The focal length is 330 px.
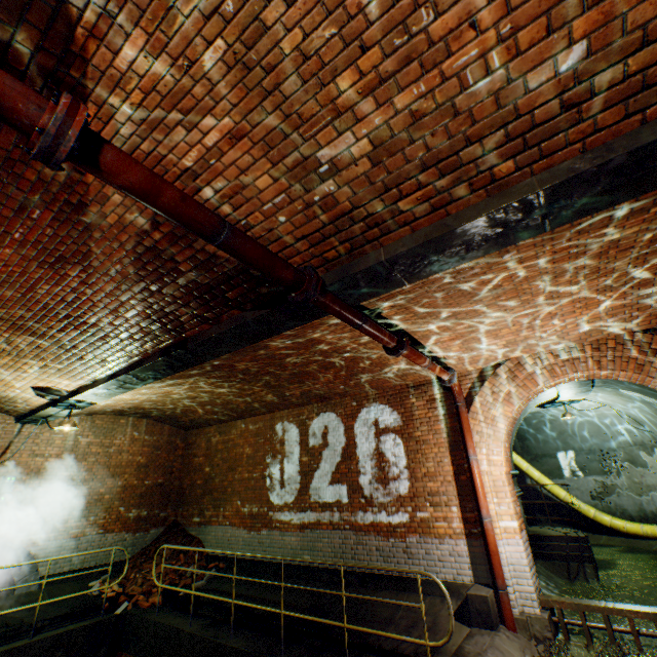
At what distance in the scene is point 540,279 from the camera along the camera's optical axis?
14.4 ft

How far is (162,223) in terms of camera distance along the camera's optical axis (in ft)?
9.96

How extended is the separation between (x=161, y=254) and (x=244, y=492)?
8.48m

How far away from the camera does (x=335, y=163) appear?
2.47 meters

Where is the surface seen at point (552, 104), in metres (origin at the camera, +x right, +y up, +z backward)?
(1.40, 1.40, -2.05)

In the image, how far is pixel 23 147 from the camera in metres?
2.34

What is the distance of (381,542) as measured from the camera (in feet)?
22.9

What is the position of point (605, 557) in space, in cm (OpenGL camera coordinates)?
(883, -732, -1048)

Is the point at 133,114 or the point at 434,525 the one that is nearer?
the point at 133,114

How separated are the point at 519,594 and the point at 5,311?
8.89m

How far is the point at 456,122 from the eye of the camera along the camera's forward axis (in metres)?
2.18

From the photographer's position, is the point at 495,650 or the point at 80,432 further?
the point at 80,432

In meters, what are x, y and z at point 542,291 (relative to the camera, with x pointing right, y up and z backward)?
(3.05, 0.53, -4.68)

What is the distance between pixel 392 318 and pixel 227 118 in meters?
3.62

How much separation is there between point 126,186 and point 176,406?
923cm

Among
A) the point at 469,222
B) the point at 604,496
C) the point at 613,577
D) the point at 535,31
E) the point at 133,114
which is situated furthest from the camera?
the point at 604,496

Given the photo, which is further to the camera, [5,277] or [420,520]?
[420,520]

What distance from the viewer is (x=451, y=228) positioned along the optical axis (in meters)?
2.70

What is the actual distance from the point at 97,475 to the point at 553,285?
485 inches

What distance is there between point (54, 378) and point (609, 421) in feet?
53.6

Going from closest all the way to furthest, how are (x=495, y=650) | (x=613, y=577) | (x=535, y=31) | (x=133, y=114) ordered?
(x=535, y=31)
(x=133, y=114)
(x=495, y=650)
(x=613, y=577)

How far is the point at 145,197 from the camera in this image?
2.04 metres

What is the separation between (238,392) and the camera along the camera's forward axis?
29.0ft
